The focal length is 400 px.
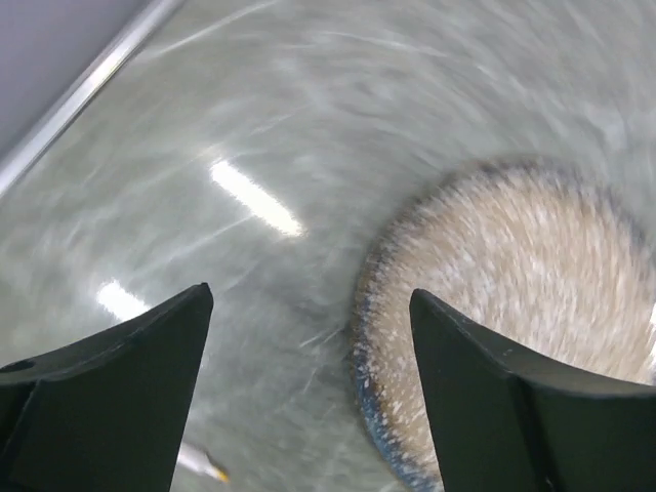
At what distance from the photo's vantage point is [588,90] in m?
0.335

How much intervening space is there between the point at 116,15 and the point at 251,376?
259mm

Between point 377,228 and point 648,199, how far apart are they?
0.820 ft

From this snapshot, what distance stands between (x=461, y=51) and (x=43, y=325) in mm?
358

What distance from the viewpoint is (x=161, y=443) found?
106mm

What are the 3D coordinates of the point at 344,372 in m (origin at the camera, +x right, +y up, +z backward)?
(0.013, -0.092, -0.297)

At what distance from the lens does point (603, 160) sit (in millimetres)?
338

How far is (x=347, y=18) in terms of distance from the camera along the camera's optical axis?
0.294 meters

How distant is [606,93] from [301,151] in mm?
268

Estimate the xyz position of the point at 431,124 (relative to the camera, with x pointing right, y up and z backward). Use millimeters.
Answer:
(80, 95, -307)

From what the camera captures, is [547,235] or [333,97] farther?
[547,235]

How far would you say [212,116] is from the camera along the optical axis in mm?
276

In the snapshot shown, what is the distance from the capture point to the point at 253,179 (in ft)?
0.926

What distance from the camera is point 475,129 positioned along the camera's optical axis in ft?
1.032

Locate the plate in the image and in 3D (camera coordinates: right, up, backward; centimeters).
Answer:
[532,287], at (16.3, -3.1, -31.6)

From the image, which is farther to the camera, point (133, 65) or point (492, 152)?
point (492, 152)

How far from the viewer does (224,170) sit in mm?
278
